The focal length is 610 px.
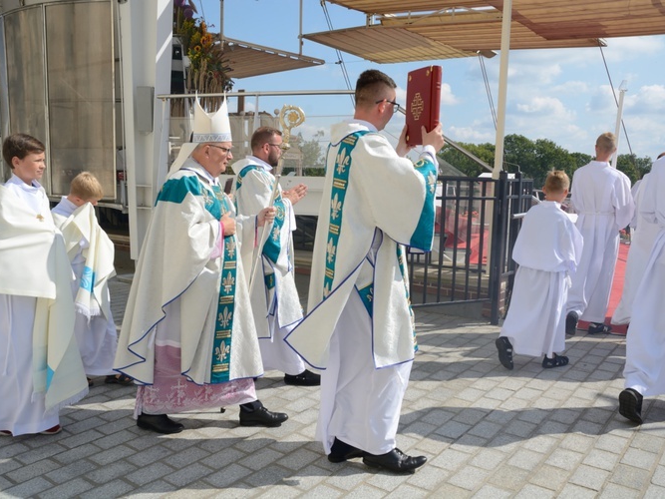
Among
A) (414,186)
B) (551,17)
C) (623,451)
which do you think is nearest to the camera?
(414,186)

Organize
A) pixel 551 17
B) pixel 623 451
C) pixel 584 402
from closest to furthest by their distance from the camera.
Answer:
1. pixel 623 451
2. pixel 584 402
3. pixel 551 17

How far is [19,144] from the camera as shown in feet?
13.3

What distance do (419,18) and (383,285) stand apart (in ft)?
21.9

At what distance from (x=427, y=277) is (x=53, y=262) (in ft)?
15.2

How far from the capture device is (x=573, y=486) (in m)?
3.38

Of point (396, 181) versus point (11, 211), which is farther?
point (11, 211)

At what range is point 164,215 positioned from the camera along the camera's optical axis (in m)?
3.82

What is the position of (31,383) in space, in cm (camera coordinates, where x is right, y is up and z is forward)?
(-197, -88, 401)

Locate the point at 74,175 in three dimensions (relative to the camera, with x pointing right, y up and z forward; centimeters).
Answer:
(-415, 119, 984)

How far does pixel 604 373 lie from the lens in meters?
5.45

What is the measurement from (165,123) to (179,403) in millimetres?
6052

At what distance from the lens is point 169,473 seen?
138 inches

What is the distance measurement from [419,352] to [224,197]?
285 centimetres

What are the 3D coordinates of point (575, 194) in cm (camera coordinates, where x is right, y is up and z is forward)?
(292, 66, 731)

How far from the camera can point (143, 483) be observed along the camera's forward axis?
3.39 metres

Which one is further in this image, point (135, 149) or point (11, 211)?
point (135, 149)

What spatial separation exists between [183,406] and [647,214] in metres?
3.80

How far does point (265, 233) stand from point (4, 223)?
185 centimetres

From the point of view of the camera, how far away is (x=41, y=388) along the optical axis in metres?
3.97

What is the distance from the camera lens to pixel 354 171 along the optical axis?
3.35 meters

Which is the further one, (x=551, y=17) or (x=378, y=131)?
(x=551, y=17)

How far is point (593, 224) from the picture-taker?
7188 millimetres
